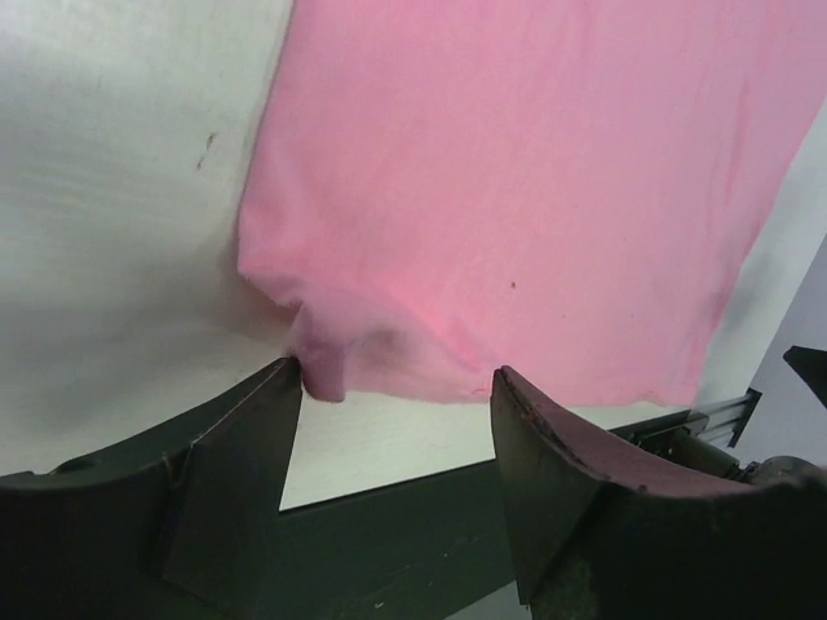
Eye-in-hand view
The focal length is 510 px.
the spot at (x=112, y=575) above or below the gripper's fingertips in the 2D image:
below
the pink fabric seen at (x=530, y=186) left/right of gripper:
right
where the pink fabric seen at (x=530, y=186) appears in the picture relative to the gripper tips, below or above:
above
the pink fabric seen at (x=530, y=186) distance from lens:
22.9 cm
